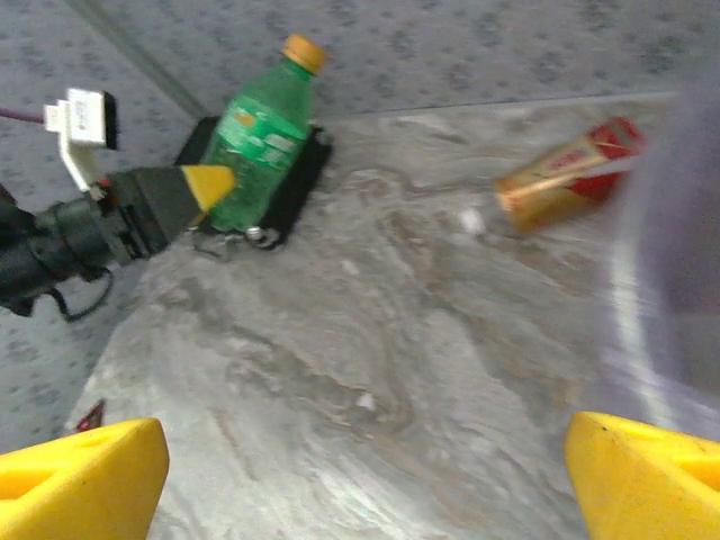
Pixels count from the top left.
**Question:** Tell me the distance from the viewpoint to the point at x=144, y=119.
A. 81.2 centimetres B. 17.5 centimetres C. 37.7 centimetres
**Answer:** A

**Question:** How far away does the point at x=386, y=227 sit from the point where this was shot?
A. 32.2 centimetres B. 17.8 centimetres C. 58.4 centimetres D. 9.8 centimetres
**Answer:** C

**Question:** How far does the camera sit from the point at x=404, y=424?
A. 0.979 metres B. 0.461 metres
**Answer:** B

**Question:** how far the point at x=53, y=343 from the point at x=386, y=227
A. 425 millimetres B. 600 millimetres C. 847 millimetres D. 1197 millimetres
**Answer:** B

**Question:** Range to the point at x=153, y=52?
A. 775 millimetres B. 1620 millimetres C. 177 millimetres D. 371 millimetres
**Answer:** A

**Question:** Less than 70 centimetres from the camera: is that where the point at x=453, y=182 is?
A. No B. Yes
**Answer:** B

